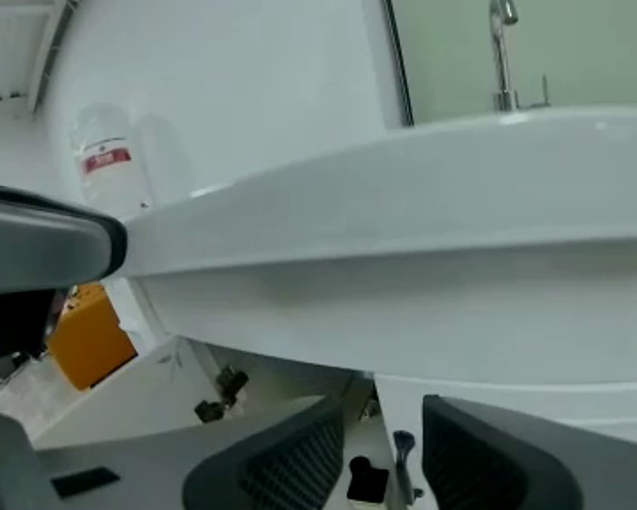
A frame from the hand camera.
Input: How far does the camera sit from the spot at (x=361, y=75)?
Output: About 55.0 cm.
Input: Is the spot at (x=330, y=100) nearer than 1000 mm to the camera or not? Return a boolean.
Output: True
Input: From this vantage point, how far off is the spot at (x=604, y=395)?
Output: Depth: 8.5 cm.
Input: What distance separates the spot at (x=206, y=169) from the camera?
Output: Roughly 92.5 cm.
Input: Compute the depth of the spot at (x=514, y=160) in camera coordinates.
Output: 7.2 cm or so.
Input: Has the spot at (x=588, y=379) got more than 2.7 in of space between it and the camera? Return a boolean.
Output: True
